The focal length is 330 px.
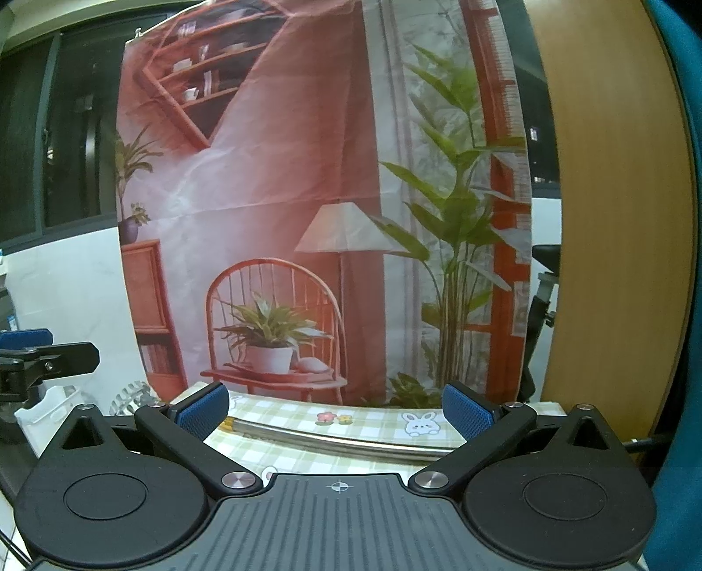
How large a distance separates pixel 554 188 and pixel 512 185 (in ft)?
2.082

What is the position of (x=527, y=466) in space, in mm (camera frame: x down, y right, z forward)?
(35, 42, 57)

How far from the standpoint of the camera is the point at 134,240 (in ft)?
2.945

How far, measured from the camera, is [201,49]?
0.700 meters

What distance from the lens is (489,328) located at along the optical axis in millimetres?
789

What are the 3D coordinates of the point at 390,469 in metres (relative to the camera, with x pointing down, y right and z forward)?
(0.275, 0.089, 0.506)

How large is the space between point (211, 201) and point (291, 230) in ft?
0.826

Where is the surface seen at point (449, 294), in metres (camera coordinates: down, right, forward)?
(-0.034, 0.279, 0.789)

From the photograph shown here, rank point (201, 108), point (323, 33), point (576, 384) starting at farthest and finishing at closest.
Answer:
point (201, 108) → point (323, 33) → point (576, 384)

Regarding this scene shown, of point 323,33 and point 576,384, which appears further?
point 323,33

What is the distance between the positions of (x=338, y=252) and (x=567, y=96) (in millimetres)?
665

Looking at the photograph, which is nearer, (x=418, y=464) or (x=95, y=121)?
(x=418, y=464)

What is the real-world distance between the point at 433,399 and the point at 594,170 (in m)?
0.707

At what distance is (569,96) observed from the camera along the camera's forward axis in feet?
1.430

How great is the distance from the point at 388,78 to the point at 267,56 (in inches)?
13.30

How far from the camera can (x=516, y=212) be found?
0.703m

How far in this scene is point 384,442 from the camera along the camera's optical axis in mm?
536

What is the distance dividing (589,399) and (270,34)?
1195mm

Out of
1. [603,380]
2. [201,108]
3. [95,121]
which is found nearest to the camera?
[603,380]

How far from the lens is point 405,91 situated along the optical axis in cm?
67.1

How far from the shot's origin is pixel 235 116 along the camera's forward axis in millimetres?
752

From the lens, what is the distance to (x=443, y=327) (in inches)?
32.06
